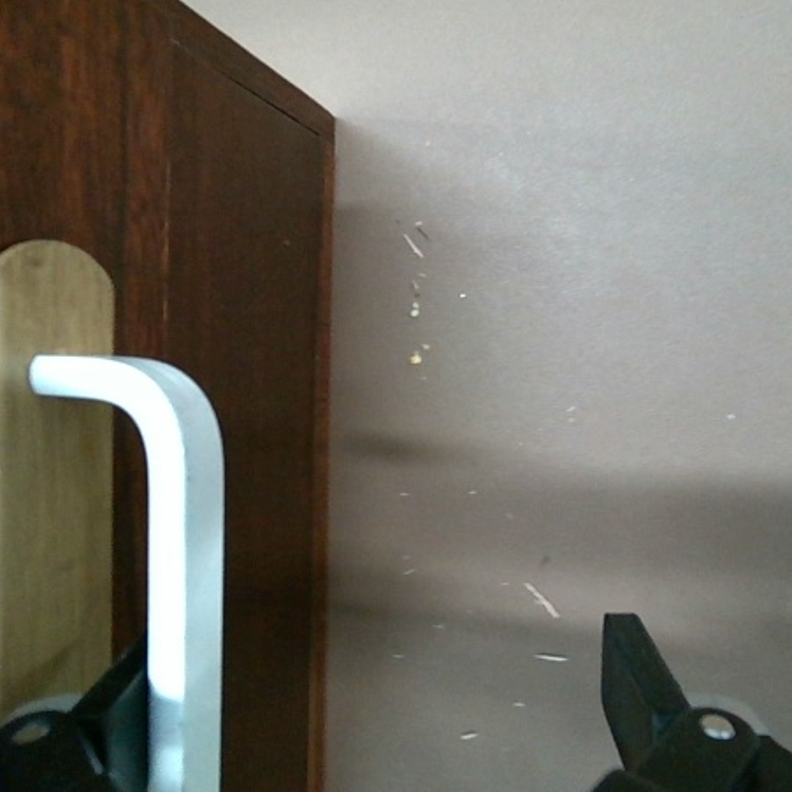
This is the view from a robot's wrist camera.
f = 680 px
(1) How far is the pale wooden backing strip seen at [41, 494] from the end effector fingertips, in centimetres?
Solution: 8.6 cm
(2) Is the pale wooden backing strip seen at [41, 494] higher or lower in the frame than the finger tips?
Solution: higher
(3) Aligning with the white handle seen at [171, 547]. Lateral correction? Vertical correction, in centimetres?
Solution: left by 3.8 cm, up by 3.7 cm
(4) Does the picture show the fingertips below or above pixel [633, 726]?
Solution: above
